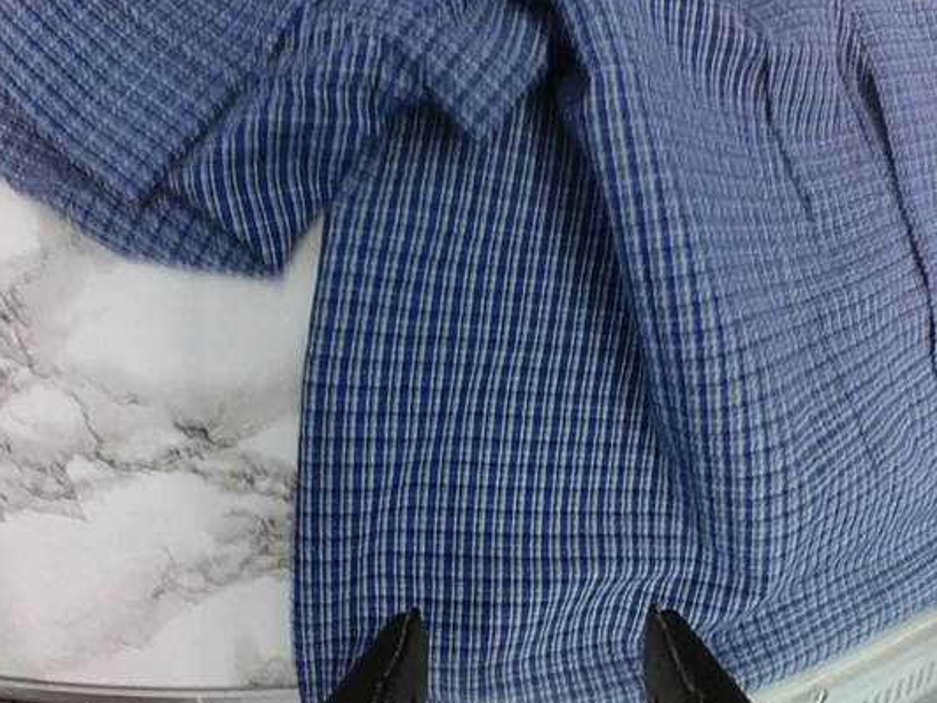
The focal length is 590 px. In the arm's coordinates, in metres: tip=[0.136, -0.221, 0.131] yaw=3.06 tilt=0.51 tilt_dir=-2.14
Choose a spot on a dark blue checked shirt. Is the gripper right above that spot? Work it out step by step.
Dark blue checked shirt: at (682, 316)
Where the gripper would land: (454, 491)
Error right in the image ≈ 0.069 m
Error up in the image ≈ 0.059 m
Image right, in the arm's axes = (cos(yaw), sin(yaw)) = (cos(3.06), sin(3.06)) = (-0.997, 0.082)
Image up, in the arm's axes = (-sin(yaw), cos(yaw)) = (-0.082, -0.997)
Move = error right × image right + error up × image up = 0.069 × (-0.997, 0.082) + 0.059 × (-0.082, -0.997) = (-0.074, -0.053) m
Target = tip + move = (0.136, -0.221) + (-0.074, -0.053) = (0.062, -0.274) m
Length of the move = √((-0.074)² + (-0.053)²) = 0.091 m
Lined up (within 0.02 m)? 0.091 ≥ 0.02, so no
